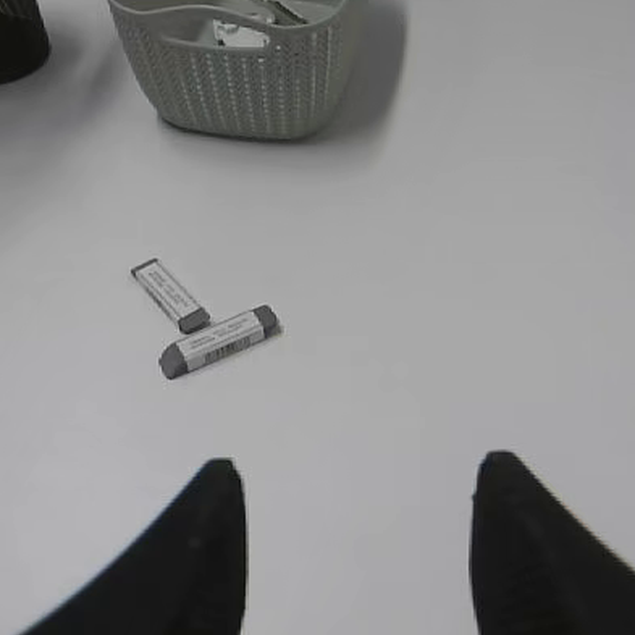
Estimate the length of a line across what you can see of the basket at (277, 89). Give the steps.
Actual size: about 13.7 cm
Opposite edges: (131, 63), (351, 63)
Apparent size = 351 - 131 = 220 px
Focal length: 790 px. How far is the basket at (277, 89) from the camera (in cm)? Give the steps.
Distance from the camera = focal length * actual size / apparent size = 790 * 13.7 / 220 = 49.2 cm
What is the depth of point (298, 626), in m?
0.333
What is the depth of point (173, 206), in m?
0.489
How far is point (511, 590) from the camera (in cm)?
9.8
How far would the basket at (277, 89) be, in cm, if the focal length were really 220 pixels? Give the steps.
Distance from the camera = focal length * actual size / apparent size = 220 * 13.7 / 220 = 13.7 cm
